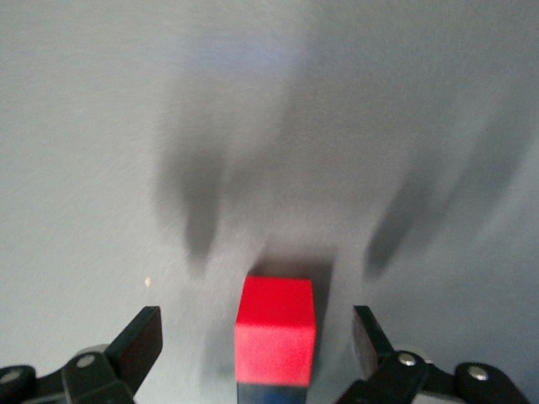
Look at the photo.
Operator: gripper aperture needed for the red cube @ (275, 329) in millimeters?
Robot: 34 mm
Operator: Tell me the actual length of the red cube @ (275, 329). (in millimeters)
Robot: 48 mm
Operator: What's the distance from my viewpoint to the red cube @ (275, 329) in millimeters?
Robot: 136 mm
